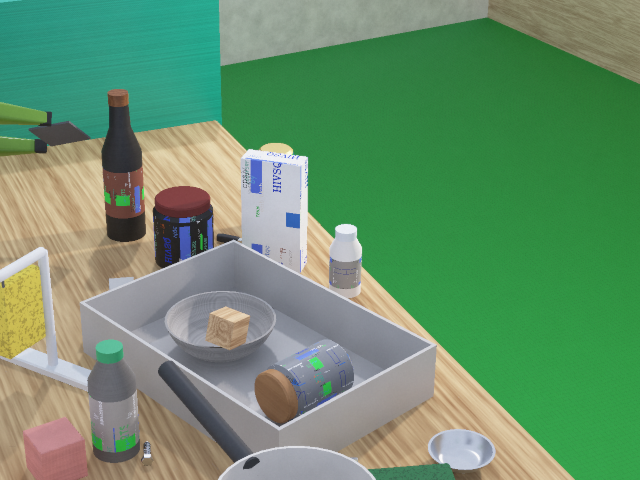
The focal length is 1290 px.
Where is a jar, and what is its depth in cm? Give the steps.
Position in the image: (182, 224)
Endpoints: (154, 228), (213, 225)
Apparent size = sqrt((213 - 154)^2 + (228 - 225)^2) = 59 px
True size: about 8.5 cm
Distance = focal length * true size / apparent size = 1290 * 8.5 / 59 = 185.8 cm
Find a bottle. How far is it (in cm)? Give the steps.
Position in the image: (113, 405)
Endpoints: (89, 403), (136, 399)
Apparent size = sqrt((136 - 89)^2 + (403 - 399)^2) = 47 px
True size: about 5.3 cm
Distance = focal length * true size / apparent size = 1290 * 5.3 / 47 = 145.5 cm
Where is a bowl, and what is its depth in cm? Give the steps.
Position in the image: (461, 450)
Endpoints: (428, 451), (494, 451)
Apparent size = 494 - 428 = 66 px
True size: about 7.6 cm
Distance = focal length * true size / apparent size = 1290 * 7.6 / 66 = 148.5 cm
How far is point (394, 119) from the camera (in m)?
4.83
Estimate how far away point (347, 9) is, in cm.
554.6
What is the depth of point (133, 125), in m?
2.34
